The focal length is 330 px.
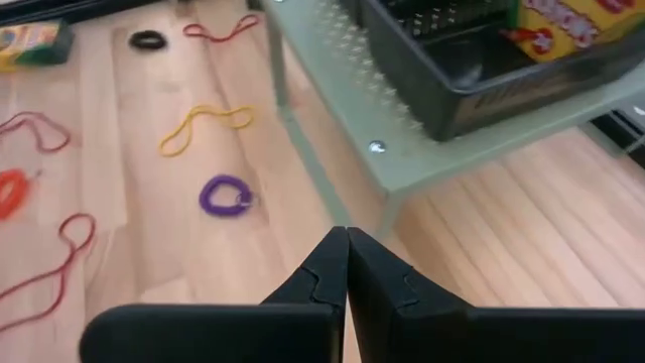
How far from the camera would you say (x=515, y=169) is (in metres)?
0.35

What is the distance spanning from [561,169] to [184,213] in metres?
0.40

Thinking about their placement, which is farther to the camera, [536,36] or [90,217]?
[90,217]

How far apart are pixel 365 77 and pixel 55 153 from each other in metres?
0.39

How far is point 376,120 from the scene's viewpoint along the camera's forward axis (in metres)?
0.20

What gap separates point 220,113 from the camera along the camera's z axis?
1.350 ft

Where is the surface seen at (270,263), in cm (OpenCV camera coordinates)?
(-4.7, 7.6, 31.0)

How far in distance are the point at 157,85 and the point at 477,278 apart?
1.483ft

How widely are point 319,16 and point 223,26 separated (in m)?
0.32

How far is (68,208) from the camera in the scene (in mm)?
352

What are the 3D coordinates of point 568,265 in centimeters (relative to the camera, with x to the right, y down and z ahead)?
(22.8, 7.5, 29.5)

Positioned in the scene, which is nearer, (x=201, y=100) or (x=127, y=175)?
(x=127, y=175)

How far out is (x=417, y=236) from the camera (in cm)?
31.7

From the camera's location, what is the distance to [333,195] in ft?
1.13

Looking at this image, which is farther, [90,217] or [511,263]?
[90,217]

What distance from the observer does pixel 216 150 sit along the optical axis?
1.253 ft

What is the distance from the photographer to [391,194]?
172 mm

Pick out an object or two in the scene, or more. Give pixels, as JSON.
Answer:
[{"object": "yellow band", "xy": [205, 108]}]
